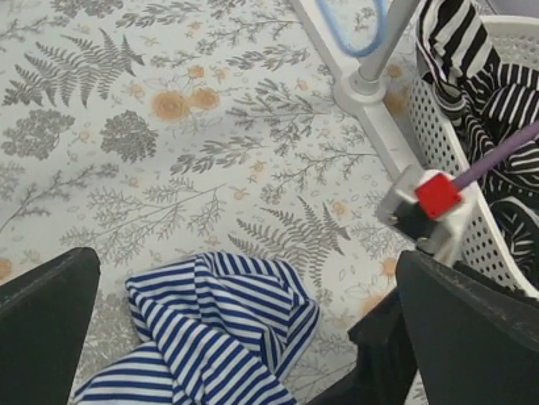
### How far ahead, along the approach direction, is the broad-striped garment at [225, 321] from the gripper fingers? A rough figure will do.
Approximately 0.11 meters

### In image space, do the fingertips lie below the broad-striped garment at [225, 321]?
No

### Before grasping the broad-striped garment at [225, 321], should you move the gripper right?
No

